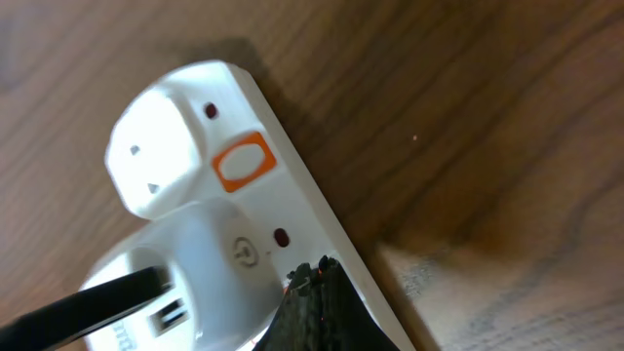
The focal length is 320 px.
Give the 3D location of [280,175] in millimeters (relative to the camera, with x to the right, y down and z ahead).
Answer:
(-10, 1, 115)

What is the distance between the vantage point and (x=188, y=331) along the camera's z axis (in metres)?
0.084

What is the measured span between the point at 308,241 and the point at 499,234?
0.210ft

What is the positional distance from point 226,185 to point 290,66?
0.183 feet

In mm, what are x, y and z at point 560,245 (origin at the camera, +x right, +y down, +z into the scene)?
(78, 22, 98)

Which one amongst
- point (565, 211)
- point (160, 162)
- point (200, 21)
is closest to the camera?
point (565, 211)

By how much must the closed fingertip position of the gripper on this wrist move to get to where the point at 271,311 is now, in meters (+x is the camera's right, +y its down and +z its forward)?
(-0.011, 0.008, 0.003)

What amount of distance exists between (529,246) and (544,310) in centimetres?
2.1

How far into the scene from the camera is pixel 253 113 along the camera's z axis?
0.115 meters

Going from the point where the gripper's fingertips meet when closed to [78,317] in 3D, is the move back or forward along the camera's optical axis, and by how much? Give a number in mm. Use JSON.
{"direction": "back", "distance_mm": 24}

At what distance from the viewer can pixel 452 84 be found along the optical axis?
10.8 centimetres

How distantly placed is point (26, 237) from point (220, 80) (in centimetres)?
21.0

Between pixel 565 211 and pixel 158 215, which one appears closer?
pixel 565 211

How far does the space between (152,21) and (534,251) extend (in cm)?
19.8

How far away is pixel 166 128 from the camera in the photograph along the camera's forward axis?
0.120 m

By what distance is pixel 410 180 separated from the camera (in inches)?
4.49

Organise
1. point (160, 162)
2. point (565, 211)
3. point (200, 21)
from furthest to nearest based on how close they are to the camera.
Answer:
1. point (200, 21)
2. point (160, 162)
3. point (565, 211)

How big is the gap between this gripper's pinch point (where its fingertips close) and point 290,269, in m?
0.018

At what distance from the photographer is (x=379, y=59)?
0.117 m

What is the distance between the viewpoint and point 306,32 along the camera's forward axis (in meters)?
0.129

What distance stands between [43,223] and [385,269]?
229mm

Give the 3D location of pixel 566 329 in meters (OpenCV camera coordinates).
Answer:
(0.080, 0.048, 0.097)

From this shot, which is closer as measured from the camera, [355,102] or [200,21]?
[355,102]

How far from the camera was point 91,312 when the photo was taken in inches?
2.87

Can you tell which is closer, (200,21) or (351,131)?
(351,131)

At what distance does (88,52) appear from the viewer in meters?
0.187

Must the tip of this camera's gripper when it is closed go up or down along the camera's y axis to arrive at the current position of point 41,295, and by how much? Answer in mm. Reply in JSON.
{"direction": "down", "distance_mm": 49}
